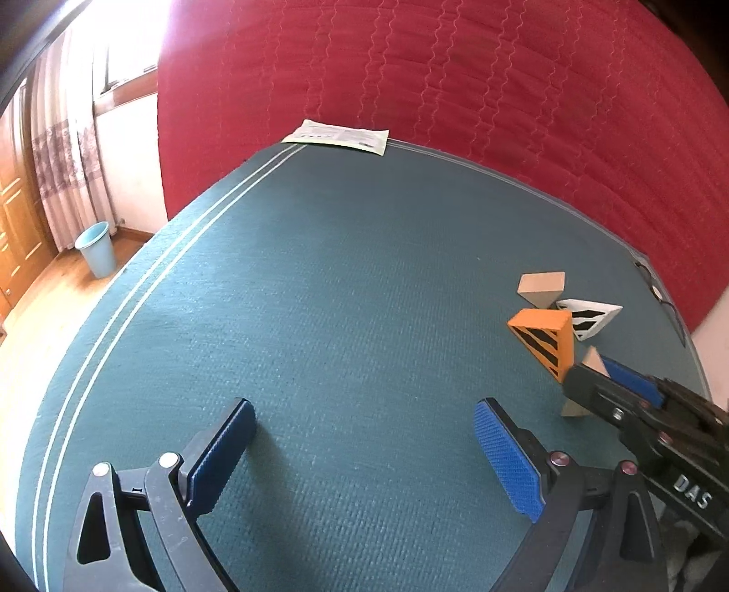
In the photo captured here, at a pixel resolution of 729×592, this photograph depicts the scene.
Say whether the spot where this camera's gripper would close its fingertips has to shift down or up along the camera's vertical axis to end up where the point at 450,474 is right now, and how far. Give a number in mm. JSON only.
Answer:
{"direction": "down", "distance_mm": 36}

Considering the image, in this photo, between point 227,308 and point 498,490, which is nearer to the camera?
point 498,490

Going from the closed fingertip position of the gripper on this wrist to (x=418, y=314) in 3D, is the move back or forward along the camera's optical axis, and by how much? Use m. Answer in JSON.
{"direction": "forward", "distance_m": 0.039}

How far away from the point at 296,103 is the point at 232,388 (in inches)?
19.96

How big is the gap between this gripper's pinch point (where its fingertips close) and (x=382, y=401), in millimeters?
9

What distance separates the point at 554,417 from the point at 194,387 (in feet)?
0.663

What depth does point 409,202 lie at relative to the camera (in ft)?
0.848

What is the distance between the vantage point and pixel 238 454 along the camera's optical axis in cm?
9.1

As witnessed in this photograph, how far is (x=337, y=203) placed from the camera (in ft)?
0.778

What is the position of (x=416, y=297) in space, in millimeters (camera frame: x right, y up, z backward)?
(32, 15, -178)

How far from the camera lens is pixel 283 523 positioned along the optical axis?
8.9 centimetres

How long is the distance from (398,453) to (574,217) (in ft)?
1.562

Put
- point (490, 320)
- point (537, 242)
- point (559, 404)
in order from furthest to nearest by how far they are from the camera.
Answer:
point (537, 242) → point (490, 320) → point (559, 404)

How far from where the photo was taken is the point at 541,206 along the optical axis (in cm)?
34.2

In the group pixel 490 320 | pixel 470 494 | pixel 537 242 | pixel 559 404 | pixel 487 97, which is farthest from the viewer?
pixel 487 97

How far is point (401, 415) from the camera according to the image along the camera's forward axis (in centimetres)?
12.8

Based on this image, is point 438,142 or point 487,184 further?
point 438,142

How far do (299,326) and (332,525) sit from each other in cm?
10.2

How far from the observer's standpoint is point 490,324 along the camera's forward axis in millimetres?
174

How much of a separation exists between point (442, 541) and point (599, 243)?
469 mm

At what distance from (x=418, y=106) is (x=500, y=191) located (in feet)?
0.663

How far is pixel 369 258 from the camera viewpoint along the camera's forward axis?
0.195 m

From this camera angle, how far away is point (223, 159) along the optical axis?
0.486 m

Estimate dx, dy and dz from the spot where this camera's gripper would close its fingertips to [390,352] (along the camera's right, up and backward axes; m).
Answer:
(0.013, 0.018, -0.019)

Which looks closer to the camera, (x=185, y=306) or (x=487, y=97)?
(x=185, y=306)

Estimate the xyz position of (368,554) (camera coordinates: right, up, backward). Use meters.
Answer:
(0.001, -0.096, -0.086)

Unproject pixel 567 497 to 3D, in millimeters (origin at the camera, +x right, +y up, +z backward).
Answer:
(53, -46, -48)
